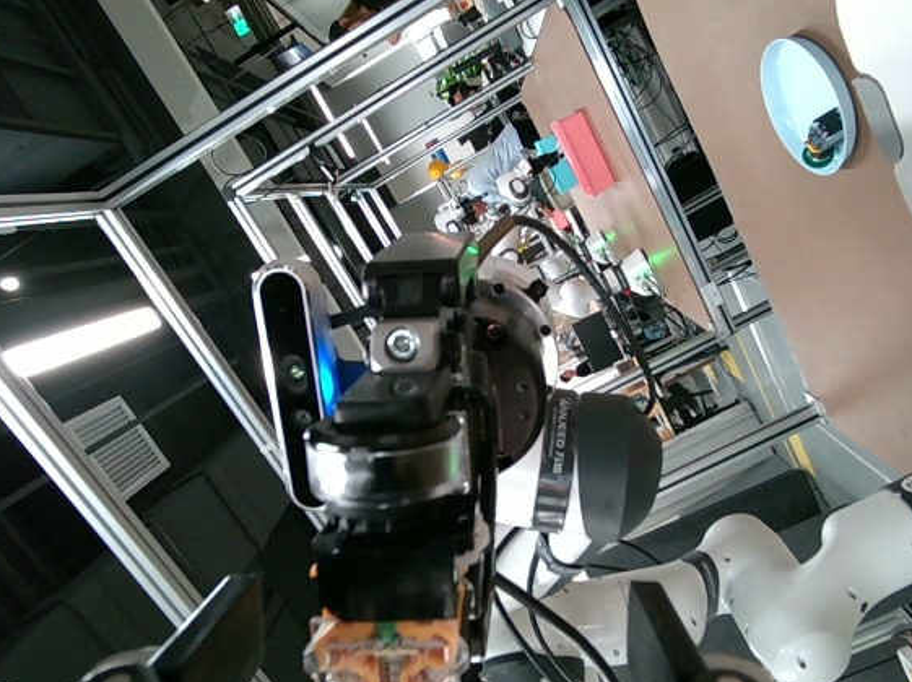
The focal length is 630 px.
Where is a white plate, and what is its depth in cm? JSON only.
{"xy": [803, 83], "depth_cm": 77.5}
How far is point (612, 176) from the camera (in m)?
2.477
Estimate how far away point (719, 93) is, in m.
1.079
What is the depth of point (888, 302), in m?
0.882
